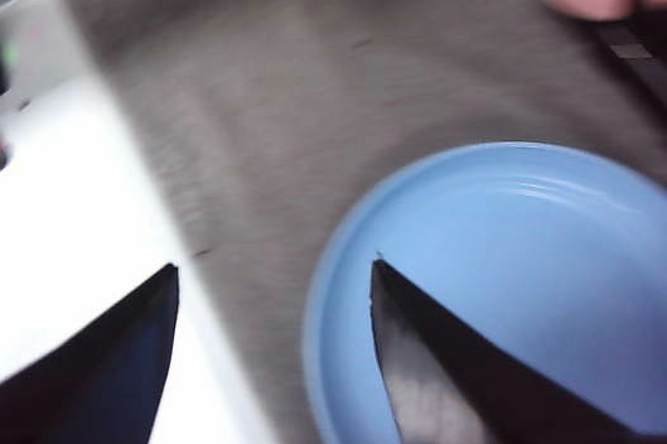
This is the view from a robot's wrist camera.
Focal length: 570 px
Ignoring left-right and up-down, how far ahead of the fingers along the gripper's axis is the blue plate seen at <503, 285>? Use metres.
0.138 m

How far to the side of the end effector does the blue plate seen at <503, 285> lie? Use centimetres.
Right by 11.5 cm

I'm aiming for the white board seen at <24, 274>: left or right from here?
Left

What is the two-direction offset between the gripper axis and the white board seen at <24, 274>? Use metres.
Left by 0.146 m and down by 0.120 m

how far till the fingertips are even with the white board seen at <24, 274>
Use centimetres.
18.1 cm

